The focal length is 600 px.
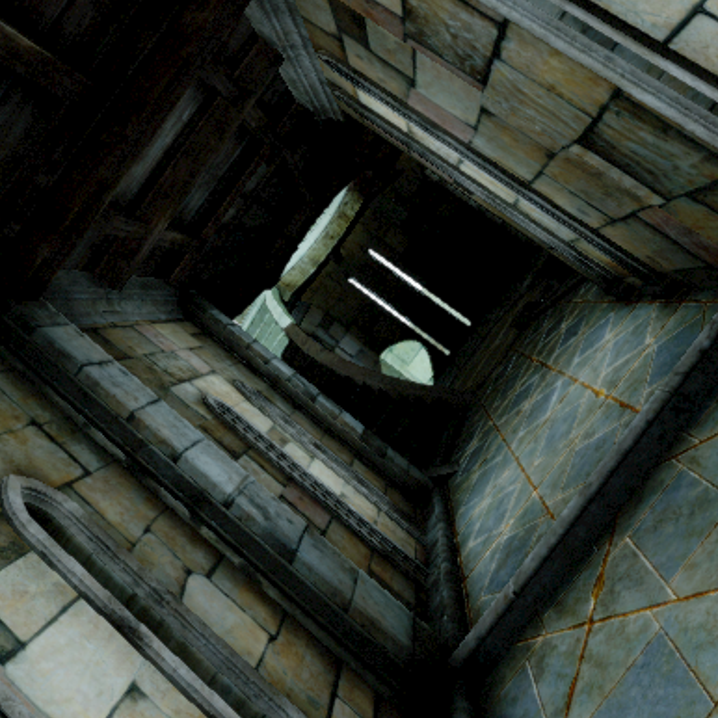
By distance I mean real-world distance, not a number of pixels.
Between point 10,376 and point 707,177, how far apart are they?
4084 mm

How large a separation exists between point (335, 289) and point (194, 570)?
13013 millimetres

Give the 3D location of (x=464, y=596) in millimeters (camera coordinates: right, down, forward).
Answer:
(784, 1776, 5047)

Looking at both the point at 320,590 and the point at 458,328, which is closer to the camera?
the point at 320,590

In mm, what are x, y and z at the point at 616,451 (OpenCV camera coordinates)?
(1533, 513, 3859)

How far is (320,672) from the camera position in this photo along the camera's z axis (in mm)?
3467

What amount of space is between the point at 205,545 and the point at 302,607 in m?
0.69

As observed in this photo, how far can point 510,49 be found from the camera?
2.96 metres

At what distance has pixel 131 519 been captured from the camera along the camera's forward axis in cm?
335

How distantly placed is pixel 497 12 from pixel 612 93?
0.68 meters

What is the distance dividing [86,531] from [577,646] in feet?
8.17

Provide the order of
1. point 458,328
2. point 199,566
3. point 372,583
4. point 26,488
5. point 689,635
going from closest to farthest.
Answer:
point 689,635 → point 26,488 → point 199,566 → point 372,583 → point 458,328

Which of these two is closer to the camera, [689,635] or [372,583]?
[689,635]

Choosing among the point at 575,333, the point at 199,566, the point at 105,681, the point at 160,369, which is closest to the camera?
the point at 105,681

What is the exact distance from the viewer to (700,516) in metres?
3.08

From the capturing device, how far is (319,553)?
4105mm

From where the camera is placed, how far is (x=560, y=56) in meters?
2.73

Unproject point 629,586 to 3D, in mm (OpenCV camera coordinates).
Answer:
(1299, 1068, 3235)

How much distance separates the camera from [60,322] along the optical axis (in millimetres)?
4247

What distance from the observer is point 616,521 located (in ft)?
12.2

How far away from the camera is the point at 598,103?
294cm

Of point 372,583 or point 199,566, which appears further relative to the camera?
point 372,583

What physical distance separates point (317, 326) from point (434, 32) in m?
13.2
